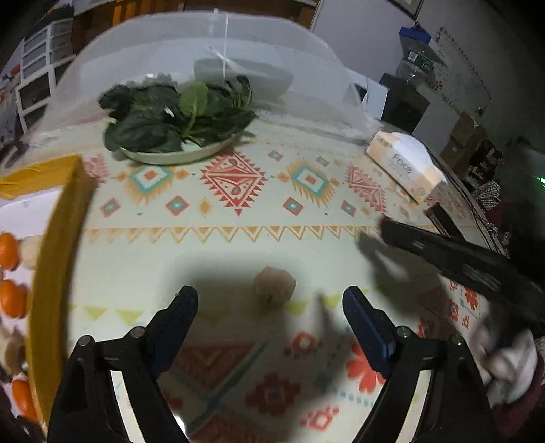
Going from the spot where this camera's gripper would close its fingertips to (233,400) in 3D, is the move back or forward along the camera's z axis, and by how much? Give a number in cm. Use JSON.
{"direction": "back", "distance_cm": 3.2}

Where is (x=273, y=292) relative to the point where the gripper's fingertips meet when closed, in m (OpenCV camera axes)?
(0.002, 0.009, 0.016)

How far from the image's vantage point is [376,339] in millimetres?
71

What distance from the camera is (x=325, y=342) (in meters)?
0.136

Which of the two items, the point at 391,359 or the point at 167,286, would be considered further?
the point at 167,286

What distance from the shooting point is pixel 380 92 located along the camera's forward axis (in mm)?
733

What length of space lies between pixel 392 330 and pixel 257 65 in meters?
0.423

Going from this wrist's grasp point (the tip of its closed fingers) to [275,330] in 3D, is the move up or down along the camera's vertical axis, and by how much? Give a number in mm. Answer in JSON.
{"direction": "down", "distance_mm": 35}

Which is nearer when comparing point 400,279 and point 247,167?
point 400,279

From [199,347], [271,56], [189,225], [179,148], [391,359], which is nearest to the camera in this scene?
[391,359]

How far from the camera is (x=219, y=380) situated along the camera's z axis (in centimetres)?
10.5

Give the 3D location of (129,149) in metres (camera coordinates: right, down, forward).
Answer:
(-0.151, -0.087, 0.174)

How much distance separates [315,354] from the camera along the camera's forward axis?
129 mm

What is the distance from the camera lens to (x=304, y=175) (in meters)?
0.249

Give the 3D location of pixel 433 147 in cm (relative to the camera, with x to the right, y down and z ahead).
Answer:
(190.2, -98.2, 174.4)

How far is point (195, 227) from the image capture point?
0.168m

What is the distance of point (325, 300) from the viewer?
0.157 m

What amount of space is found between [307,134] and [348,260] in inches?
9.46

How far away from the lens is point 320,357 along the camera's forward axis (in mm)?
128

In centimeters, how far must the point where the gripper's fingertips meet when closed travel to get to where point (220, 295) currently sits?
3.8

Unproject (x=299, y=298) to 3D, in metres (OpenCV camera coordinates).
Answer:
(0.022, 0.051, 0.154)

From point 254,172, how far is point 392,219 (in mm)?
187

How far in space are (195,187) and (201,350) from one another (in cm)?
14.8

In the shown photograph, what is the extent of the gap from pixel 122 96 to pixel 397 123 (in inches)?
63.05

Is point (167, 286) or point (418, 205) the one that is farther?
point (418, 205)

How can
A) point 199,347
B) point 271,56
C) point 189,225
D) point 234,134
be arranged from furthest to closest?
point 271,56
point 234,134
point 189,225
point 199,347

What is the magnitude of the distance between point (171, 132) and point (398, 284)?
28.9 cm
